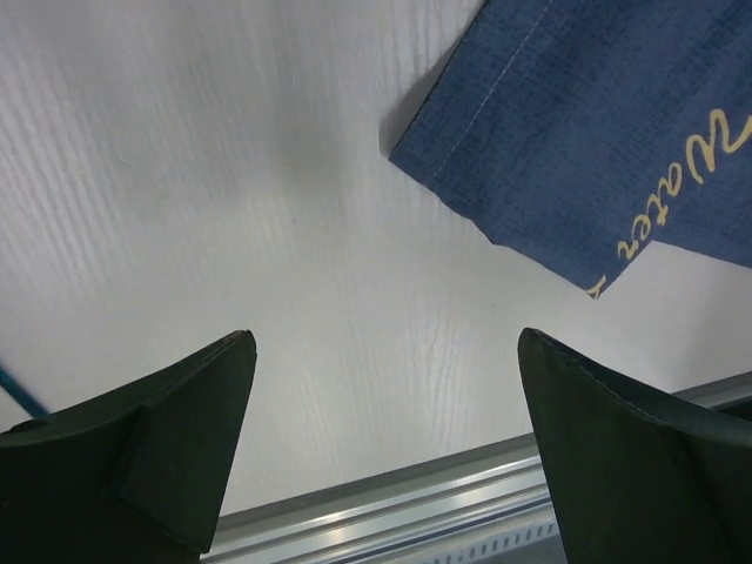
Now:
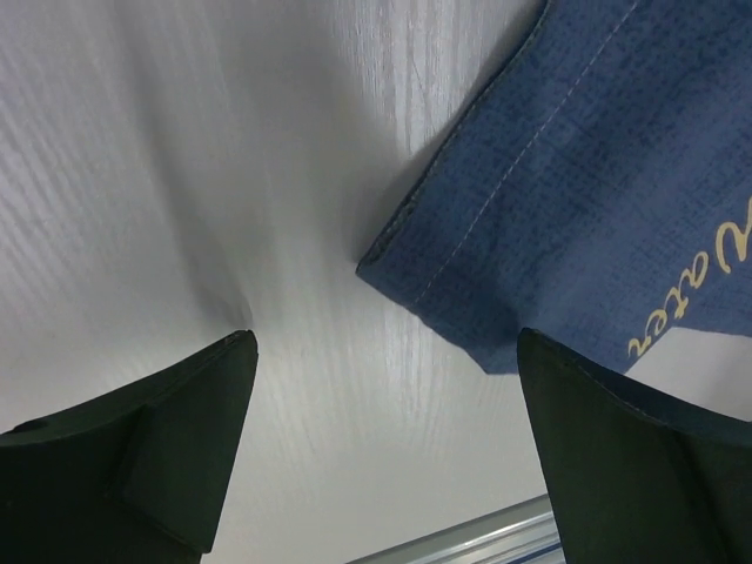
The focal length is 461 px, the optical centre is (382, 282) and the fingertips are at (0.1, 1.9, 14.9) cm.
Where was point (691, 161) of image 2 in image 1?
[646, 64]
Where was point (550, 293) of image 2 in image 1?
[539, 170]
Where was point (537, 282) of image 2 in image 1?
[528, 160]
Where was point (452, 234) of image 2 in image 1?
[461, 120]
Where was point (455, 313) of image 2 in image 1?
[465, 186]
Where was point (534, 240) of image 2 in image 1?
[524, 125]
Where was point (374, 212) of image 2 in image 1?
[403, 105]
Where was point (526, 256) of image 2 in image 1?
[519, 138]
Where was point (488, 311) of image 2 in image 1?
[491, 184]
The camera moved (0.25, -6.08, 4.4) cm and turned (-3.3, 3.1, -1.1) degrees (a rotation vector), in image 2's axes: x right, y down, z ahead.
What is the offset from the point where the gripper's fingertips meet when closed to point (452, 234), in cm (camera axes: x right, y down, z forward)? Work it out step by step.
In image 1: (461, 120)
Lens distortion: small
With the camera's turn undone = (461, 120) rotated by (3.3, -3.1, 1.1) degrees = (440, 92)
Shift in y = 92 - 234 = -142 px
Pixels from centre = 92 - 282 = -190 px
Depth = (focal length · move down - pixels from centre · move ahead) / shift = (461 · (-6.08) - (-190) · 4.4) / (-142) = (-2802.88 - (-836)) / (-142) = -1966.88 / (-142) = 13.9 cm
Right of the camera = (x - centre x) · depth / focal length = (452 - 382) · 13.9 / 461 = 2.1 cm
Down from the camera = (y - centre y) · depth / focal length = (234 - 282) · 13.9 / 461 = -1.4 cm
Offset = (right, down, depth) - fingertips = (2.1, -1.4, 13.9) - (0.1, 1.9, 14.9) = (2.0, -3.3, -1.0) cm
Would the fingertips close on that exact spot? no
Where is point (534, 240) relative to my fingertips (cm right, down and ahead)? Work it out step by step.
In image 1: (524, 125)
Lens distortion: small
With the camera's turn undone = (524, 125) rotated by (3.3, -3.1, 1.1) degrees = (503, 100)
Shift in y = 100 - 240 = -140 px
Pixels from centre = 100 - 282 = -182 px
Depth = (focal length · move down - pixels from centre · move ahead) / shift = (461 · (-6.08) - (-182) · 4.4) / (-140) = (-2802.88 - (-800.8)) / (-140) = -2002.08 / (-140) = 14.3 cm
Right of the camera = (x - centre x) · depth / focal length = (534 - 382) · 14.3 / 461 = 4.7 cm
Down from the camera = (y - centre y) · depth / focal length = (240 - 282) · 14.3 / 461 = -1.3 cm
Offset = (right, down, depth) - fingertips = (4.7, -1.3, 14.3) - (0.1, 1.9, 14.9) = (4.6, -3.2, -0.6) cm
Would the fingertips close on that exact spot? no
